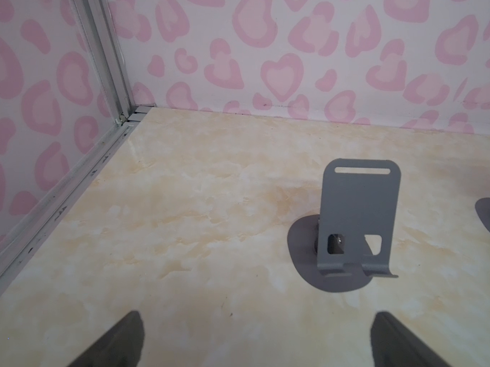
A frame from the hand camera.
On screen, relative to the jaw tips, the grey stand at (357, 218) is higher.
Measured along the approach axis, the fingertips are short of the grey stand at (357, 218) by 88 mm.
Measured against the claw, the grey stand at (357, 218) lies right.
